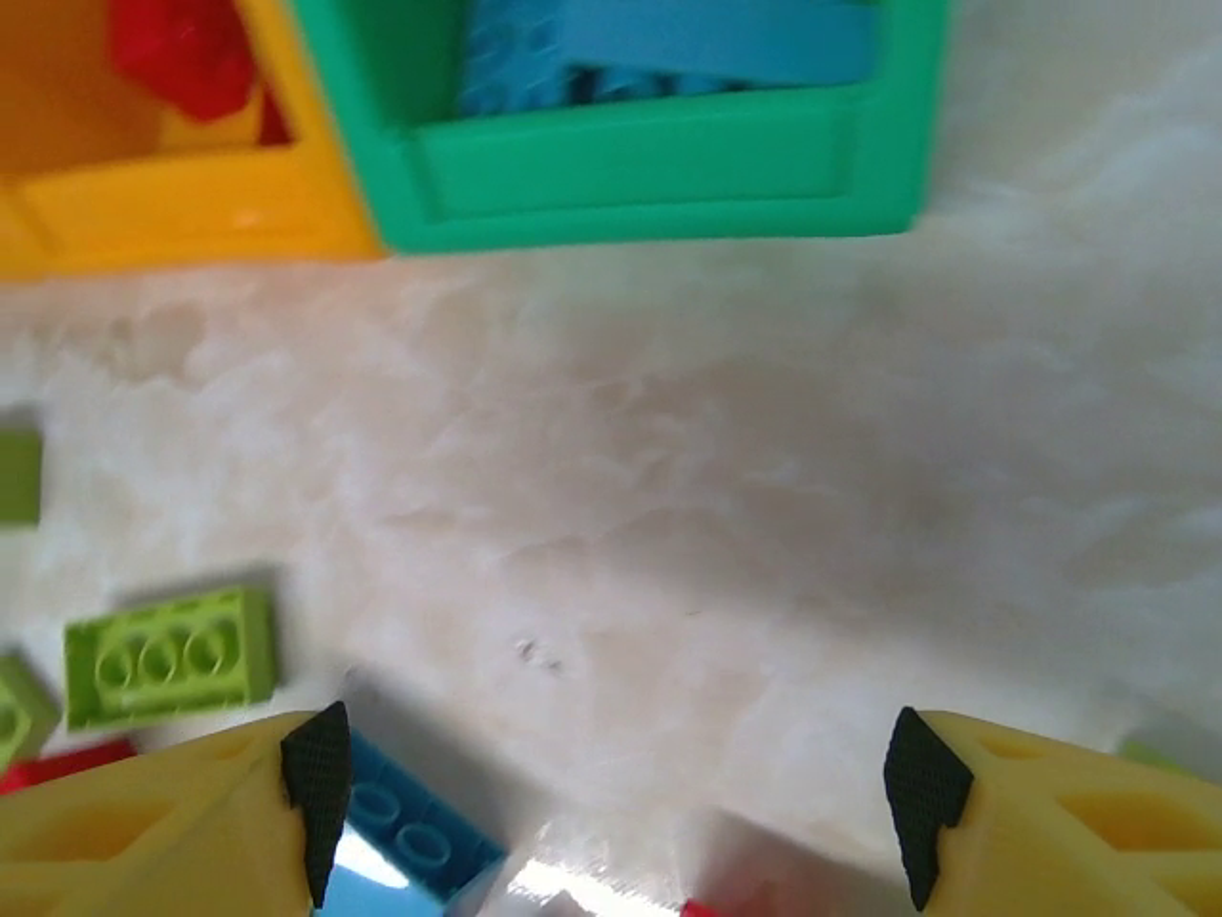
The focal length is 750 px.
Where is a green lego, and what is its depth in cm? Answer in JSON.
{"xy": [193, 654], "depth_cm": 20.6}
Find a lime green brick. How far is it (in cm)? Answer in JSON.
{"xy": [20, 444], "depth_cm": 24.2}
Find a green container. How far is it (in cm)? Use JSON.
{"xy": [778, 161], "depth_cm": 14.7}
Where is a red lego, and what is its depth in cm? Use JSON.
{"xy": [184, 48], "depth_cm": 21.4}
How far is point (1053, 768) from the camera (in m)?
0.07
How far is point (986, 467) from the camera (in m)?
0.16
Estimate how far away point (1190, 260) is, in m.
0.16
